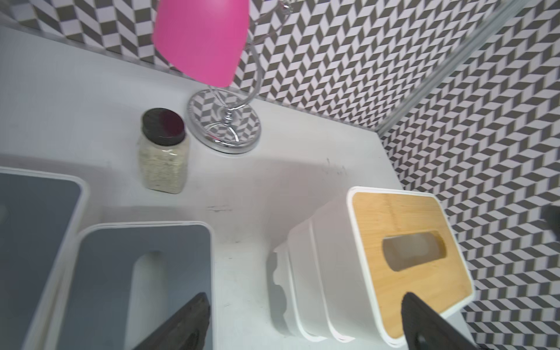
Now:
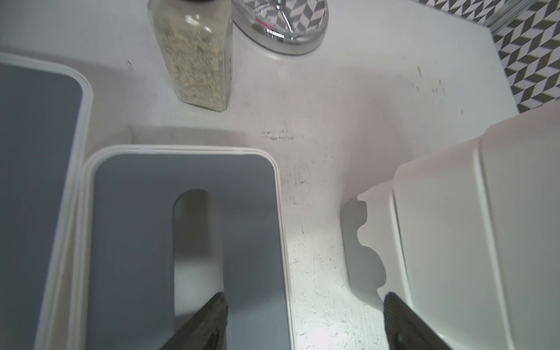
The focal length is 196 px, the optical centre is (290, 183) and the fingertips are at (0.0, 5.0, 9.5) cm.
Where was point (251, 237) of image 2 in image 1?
[188, 281]
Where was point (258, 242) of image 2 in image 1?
[193, 284]
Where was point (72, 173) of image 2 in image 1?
[66, 243]
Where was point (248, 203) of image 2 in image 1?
[189, 258]
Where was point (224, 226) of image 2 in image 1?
[169, 275]
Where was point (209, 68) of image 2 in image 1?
[171, 172]
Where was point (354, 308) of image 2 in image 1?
[275, 341]
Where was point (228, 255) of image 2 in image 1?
[170, 295]
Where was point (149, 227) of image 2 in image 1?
[115, 277]
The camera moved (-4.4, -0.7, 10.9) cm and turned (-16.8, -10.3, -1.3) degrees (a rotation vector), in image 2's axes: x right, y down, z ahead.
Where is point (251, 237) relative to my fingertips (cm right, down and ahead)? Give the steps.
In image 1: (188, 281)
Lens distortion: small, but non-square pixels can throw off triangulation
Depth ≈ 14.8 cm
Right of the camera ≈ -3.0 cm
Down from the camera ≈ 3.8 cm
From the fingertips = (right, down, depth) − fingertips = (-3.0, 3.8, 14.8) − (0.0, 5.0, 9.5) = (-3.0, -1.2, 5.3) cm
Would the fingertips close on that exact spot? no
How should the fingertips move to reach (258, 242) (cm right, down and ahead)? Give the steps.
In image 1: (193, 284)
Lens distortion: small, but non-square pixels can throw off triangulation
Depth ≈ 14.9 cm
Right of the camera ≈ -2.5 cm
Down from the camera ≈ 4.2 cm
From the fingertips = (right, down, depth) − fingertips = (-2.5, 4.2, 14.9) − (0.0, 5.0, 9.5) = (-2.5, -0.8, 5.4) cm
Would the fingertips close on that exact spot? no
